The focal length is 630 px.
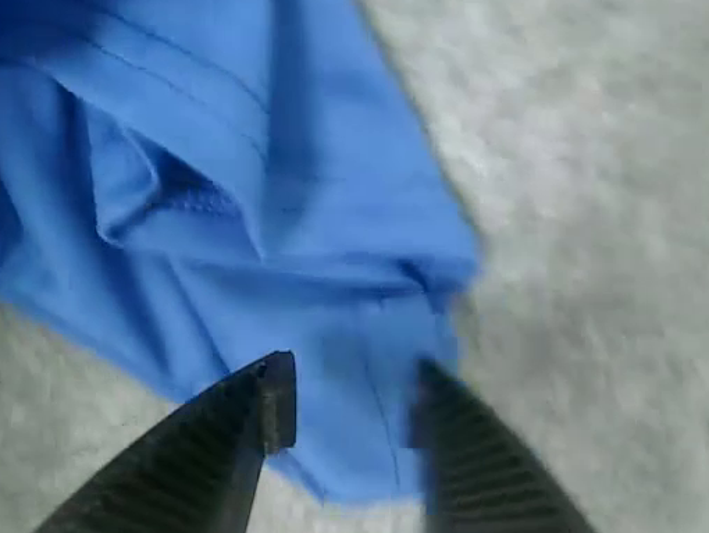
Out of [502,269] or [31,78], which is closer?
[31,78]

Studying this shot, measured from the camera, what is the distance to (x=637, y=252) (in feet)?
0.535

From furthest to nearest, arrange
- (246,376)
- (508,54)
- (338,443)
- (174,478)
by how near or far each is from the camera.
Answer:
(338,443), (508,54), (246,376), (174,478)

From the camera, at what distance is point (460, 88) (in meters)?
0.147

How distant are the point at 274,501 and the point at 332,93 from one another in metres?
0.121

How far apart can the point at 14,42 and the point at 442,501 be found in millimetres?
128

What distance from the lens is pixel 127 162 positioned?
13.9cm

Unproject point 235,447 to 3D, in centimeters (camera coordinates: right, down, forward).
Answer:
(-2.0, 3.0, 10.3)

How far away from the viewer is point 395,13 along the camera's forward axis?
14.1 centimetres

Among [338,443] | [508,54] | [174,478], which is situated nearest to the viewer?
[174,478]

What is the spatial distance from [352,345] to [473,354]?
0.118 ft

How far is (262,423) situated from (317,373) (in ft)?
0.135

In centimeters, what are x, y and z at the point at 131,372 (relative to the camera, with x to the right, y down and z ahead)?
(-5.8, 2.8, 16.2)

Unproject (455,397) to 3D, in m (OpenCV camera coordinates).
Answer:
(0.019, 0.025, 0.118)

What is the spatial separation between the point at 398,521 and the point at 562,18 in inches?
5.79

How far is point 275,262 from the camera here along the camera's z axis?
0.485ft

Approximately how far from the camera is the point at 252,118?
0.456 ft

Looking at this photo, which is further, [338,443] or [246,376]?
[338,443]

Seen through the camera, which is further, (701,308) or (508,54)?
(701,308)

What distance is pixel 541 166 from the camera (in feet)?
0.506

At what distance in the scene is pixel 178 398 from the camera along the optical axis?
162 mm

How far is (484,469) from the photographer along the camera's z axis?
9.7 centimetres
